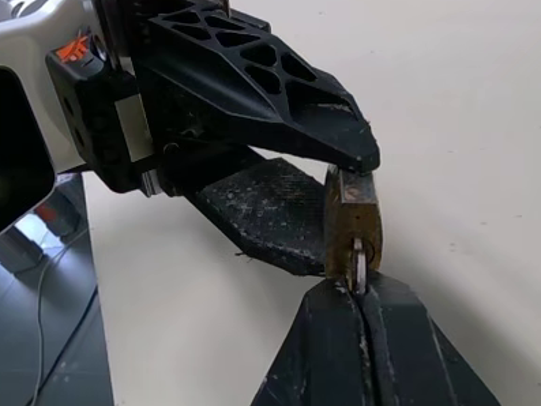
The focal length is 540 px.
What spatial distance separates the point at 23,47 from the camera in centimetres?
15.3

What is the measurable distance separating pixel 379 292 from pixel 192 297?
7.15 inches

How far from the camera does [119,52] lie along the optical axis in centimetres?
13.6

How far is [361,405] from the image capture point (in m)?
0.06

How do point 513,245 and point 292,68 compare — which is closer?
point 292,68

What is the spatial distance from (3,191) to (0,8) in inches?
3.26

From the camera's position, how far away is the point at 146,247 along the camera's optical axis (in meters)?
0.30

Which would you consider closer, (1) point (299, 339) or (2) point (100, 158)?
(1) point (299, 339)

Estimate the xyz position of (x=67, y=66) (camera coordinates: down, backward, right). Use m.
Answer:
(-0.034, -0.140, -0.051)

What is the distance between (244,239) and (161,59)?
0.155 feet

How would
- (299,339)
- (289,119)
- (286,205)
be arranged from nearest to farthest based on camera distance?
1. (299,339)
2. (289,119)
3. (286,205)

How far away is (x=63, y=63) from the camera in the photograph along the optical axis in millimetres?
141

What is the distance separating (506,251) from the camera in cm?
19.2

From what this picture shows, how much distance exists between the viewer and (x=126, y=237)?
31.4 centimetres

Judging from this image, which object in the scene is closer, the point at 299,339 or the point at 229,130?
the point at 299,339

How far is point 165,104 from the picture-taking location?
140mm

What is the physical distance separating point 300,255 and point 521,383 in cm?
8.4

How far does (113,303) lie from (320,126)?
202 millimetres

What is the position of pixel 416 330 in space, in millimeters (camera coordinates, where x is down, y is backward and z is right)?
(17, -69, 19)

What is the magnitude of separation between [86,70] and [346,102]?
0.07 metres

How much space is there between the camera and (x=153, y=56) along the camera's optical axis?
0.440 ft

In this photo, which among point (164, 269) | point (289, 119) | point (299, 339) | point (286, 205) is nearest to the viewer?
point (299, 339)

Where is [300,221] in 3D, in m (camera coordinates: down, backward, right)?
(0.005, -0.136, 0.008)
